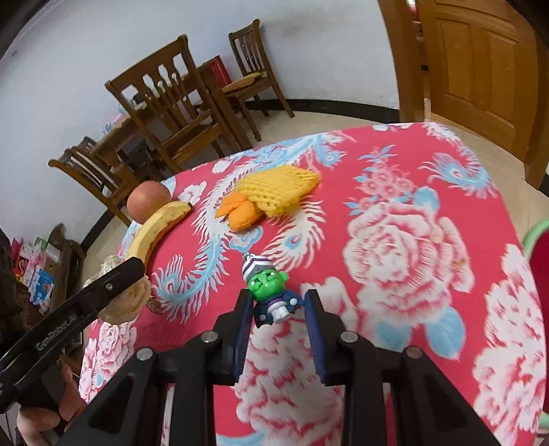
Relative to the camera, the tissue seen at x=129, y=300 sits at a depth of 132 millimetres.
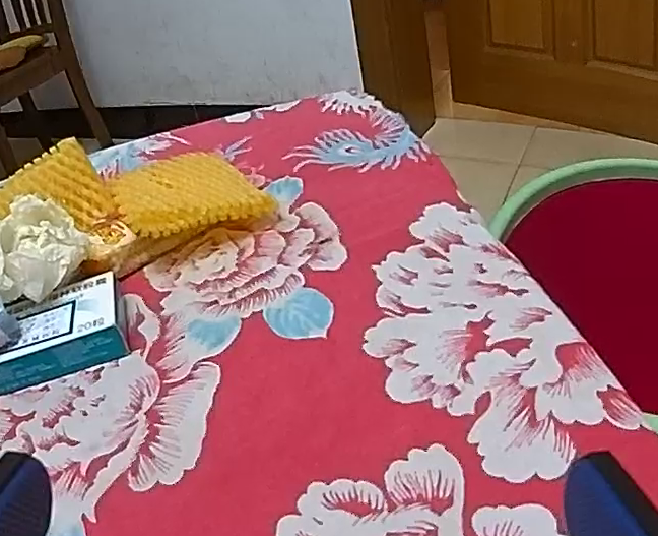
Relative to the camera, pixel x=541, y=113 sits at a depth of 1692 millimetres.
